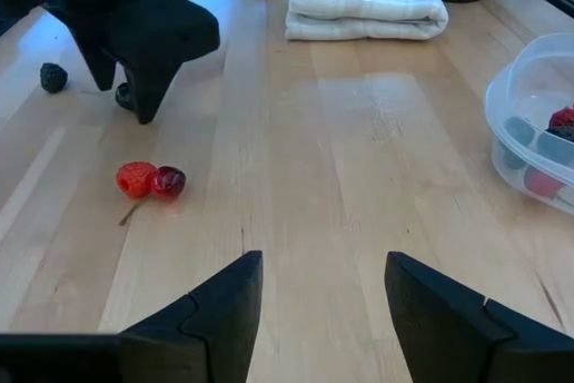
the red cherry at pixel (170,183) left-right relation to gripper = left
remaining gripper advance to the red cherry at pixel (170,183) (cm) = 12.9
